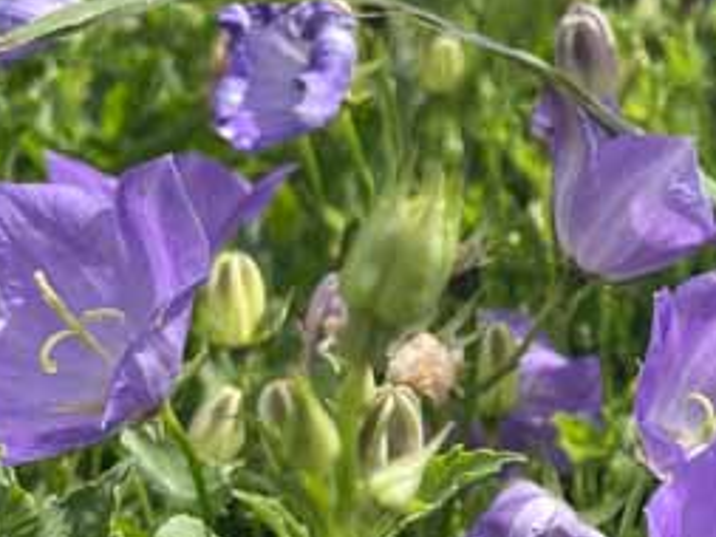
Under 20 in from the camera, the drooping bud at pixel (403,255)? Yes.
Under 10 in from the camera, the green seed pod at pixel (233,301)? No.
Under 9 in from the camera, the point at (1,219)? No.
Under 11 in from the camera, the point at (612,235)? No.
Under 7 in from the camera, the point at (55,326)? No.
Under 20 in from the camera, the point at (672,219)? Yes.
